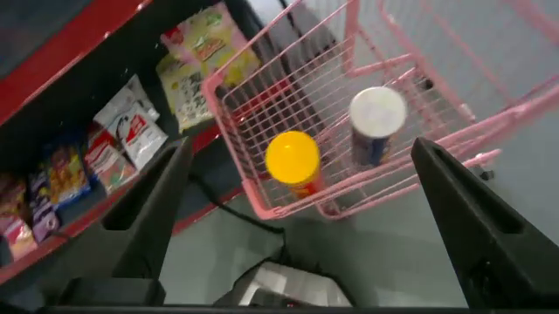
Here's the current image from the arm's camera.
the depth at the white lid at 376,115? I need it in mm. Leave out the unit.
353

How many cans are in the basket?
Two cans

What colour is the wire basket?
Pink

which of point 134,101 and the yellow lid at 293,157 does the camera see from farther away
point 134,101

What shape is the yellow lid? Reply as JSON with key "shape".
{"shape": "round"}

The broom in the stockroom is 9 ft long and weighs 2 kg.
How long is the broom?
The broom is 9 ft long.

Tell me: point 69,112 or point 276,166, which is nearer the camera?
point 276,166

